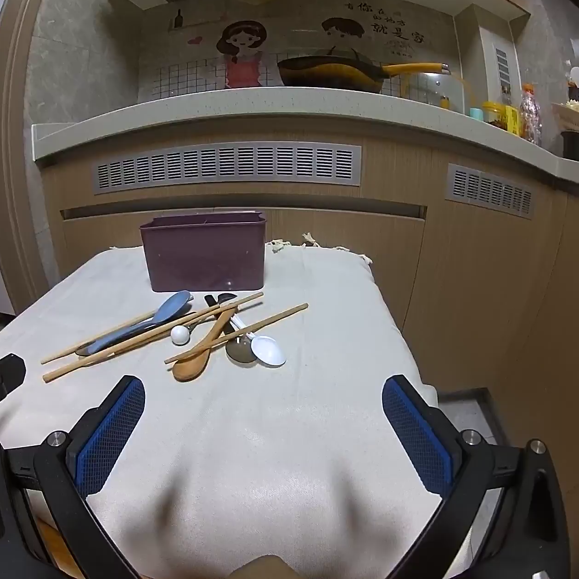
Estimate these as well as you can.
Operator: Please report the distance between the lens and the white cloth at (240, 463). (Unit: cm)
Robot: 18.2 centimetres
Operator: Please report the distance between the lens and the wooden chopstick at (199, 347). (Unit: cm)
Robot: 28.8 centimetres
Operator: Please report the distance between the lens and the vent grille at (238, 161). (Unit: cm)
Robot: 50.1 centimetres
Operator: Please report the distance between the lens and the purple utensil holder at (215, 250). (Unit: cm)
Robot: 39.4 centimetres
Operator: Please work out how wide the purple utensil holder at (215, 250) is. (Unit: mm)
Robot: 178 millimetres
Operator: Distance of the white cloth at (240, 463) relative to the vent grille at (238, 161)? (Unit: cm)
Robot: 49.7 centimetres
